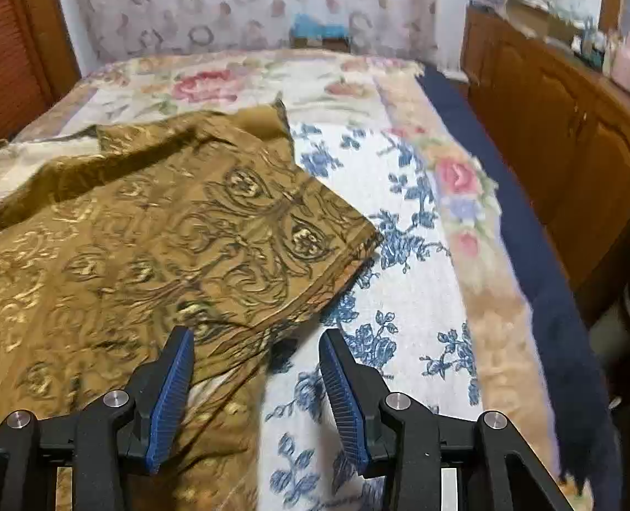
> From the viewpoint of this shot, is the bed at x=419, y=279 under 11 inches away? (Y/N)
Y
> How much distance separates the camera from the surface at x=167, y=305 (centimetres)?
15.0
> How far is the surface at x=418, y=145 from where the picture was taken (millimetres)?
756
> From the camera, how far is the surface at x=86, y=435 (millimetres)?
54
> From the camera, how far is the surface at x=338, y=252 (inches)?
6.8
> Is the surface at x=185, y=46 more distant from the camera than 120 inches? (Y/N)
N
